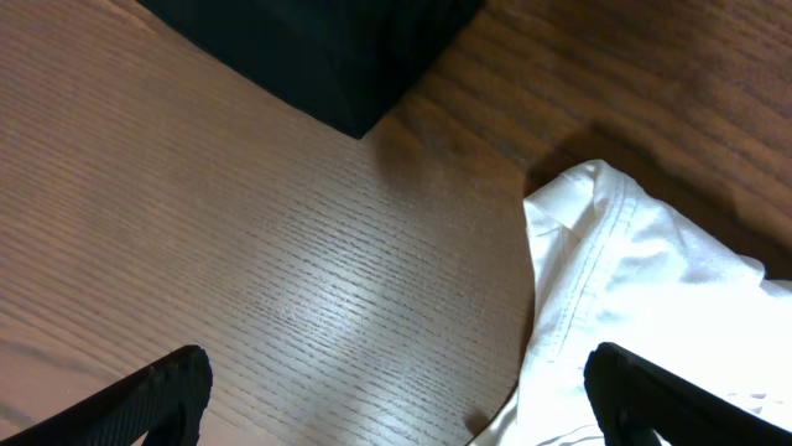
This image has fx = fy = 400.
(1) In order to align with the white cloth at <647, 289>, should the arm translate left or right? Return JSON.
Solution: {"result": "right"}
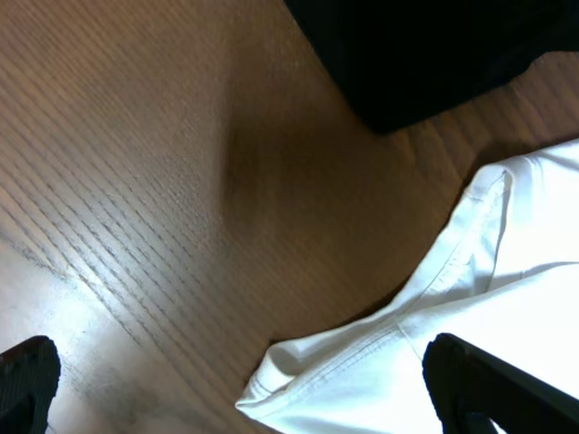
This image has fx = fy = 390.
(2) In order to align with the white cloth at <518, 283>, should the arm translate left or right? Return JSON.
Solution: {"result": "right"}
